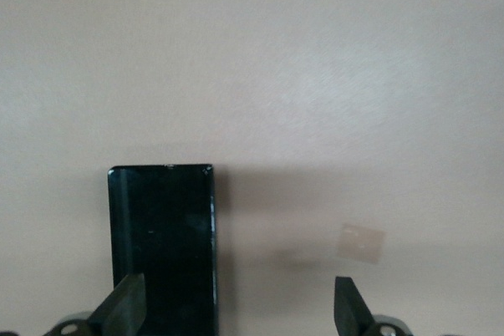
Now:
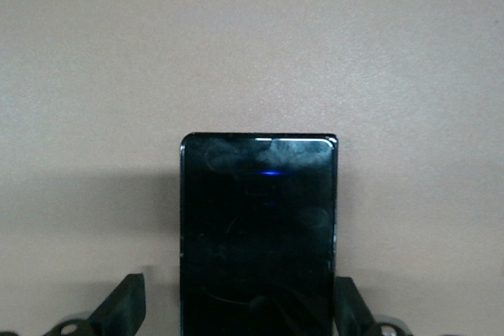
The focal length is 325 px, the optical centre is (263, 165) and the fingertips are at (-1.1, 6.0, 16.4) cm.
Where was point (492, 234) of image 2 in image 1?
[328, 227]
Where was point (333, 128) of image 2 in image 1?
[211, 156]
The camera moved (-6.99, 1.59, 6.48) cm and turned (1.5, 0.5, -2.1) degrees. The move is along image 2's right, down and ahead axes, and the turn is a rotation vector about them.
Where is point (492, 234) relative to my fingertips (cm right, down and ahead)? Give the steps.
Same point in image 1: (328, 227)
Lens distortion: small
Corrected for the turn = (328, 227) rotated by (-1.5, -0.5, 2.1) degrees = (323, 238)
Parallax in x = 323 - 492 = -169 px
Pixels from centre = 323 - 263 = 60 px
Depth = (focal length * move right - pixels from centre * move ahead) / parallax = (325 * (-6.99) - 60 * 6.48) / (-169) = (-2271.75 - 388.8) / (-169) = -2660.55 / (-169) = 15.7 cm
Right of the camera: about 11.2 cm
Down from the camera: about 3.4 cm
Offset = (right, down, depth) - fingertips = (11.2, 3.4, 15.7) - (-1.1, 6.0, 16.4) = (12.3, -2.6, -0.7) cm
Would the fingertips close on that exact spot? no
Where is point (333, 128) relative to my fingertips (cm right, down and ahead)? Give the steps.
Same point in image 1: (211, 156)
Lens distortion: small
Corrected for the turn = (211, 156) rotated by (-1.5, -0.5, 2.1) degrees = (208, 163)
Parallax in x = 208 - 333 = -125 px
Pixels from centre = 208 - 263 = -55 px
Depth = (focal length * move right - pixels from centre * move ahead) / parallax = (325 * (-6.99) - (-55) * 6.48) / (-125) = (-2271.75 - (-356.4)) / (-125) = -1915.35 / (-125) = 15.3 cm
Right of the camera = (x - centre x) * depth / focal length = (333 - 263) * 15.3 / 325 = 3.3 cm
Down from the camera = (y - centre y) * depth / focal length = (128 - 165) * 15.3 / 325 = -1.7 cm
Offset = (right, down, depth) - fingertips = (3.3, -1.7, 15.3) - (-1.1, 6.0, 16.4) = (4.4, -7.7, -1.1) cm
Would the fingertips close on that exact spot? no
